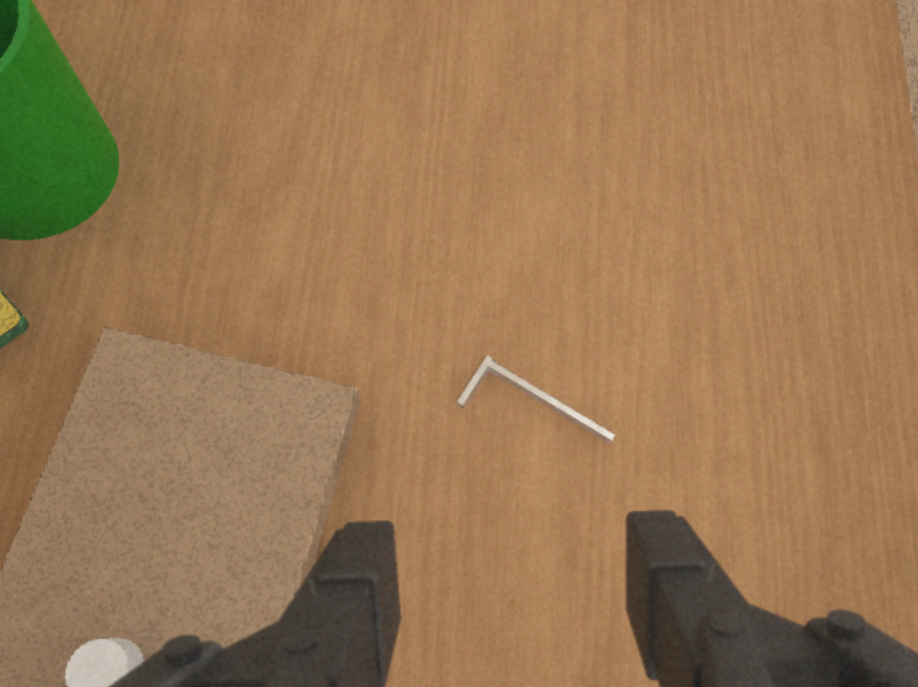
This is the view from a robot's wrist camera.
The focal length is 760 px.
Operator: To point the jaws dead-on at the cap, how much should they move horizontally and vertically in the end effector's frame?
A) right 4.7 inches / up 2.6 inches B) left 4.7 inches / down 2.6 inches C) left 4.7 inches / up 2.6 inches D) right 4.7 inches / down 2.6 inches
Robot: B
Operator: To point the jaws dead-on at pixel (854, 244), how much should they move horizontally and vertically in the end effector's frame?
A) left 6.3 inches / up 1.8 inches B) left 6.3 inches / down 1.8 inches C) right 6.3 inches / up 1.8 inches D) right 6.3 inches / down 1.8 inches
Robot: C
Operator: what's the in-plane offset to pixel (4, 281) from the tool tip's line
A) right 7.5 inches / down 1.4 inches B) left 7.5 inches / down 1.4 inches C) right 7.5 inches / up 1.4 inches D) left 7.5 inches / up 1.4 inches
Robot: D
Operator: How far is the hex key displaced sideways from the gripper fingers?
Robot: right 0.4 inches
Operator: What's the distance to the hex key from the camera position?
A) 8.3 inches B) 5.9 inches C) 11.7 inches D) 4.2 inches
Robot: C
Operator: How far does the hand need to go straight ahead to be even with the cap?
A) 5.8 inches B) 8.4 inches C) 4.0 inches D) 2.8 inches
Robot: D
